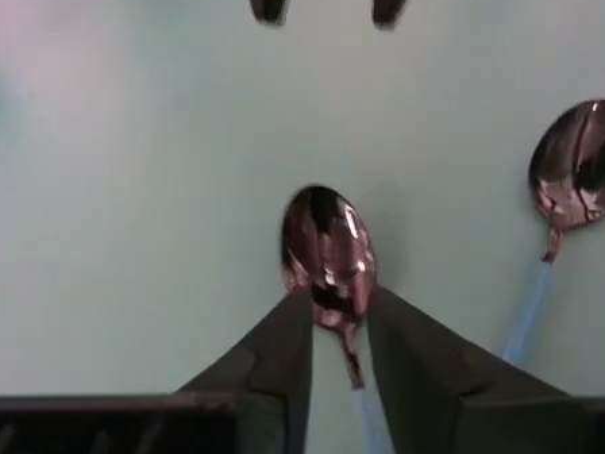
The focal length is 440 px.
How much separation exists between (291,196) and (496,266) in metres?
0.09

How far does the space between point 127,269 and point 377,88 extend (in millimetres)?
152

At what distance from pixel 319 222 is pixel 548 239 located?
8.5 cm

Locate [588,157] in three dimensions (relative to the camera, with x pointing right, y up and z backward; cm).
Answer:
(10.6, 2.6, -16.2)

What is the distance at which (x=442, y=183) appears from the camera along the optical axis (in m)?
0.19

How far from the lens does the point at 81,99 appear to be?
0.26m

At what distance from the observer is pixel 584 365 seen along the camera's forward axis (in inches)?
5.28

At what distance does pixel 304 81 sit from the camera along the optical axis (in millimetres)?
241

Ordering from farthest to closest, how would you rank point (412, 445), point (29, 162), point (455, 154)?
point (29, 162) → point (455, 154) → point (412, 445)

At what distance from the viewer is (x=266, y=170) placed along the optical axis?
205 millimetres

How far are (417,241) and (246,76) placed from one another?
145mm

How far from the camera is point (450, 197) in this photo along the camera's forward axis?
0.18m

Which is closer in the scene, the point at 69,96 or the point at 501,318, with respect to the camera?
the point at 501,318

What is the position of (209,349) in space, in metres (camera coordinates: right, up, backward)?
(-0.033, -0.043, -0.155)

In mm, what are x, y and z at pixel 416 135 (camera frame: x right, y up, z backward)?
(53, 43, -204)

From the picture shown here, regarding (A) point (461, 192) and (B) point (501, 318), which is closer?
(B) point (501, 318)

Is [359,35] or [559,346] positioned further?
[359,35]

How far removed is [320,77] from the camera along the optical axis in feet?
0.79

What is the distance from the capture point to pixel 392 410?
82 millimetres

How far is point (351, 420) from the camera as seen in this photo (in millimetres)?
134

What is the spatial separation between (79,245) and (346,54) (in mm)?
174

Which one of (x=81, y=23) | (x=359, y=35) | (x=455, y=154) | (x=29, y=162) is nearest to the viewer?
(x=455, y=154)

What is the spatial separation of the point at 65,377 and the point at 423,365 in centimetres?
14.2
